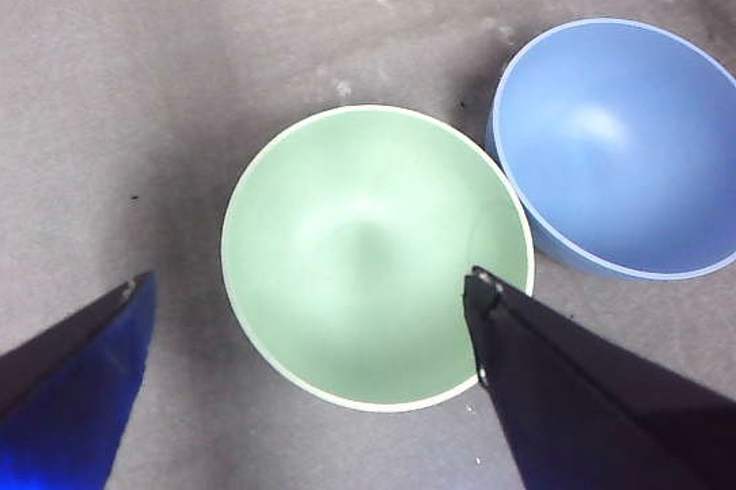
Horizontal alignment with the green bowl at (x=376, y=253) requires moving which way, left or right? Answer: Right.
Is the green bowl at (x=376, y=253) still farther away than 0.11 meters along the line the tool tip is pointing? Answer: yes
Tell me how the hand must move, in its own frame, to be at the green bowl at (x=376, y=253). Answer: 0.038 meters to the right, 0.105 meters down, 0.208 meters forward.
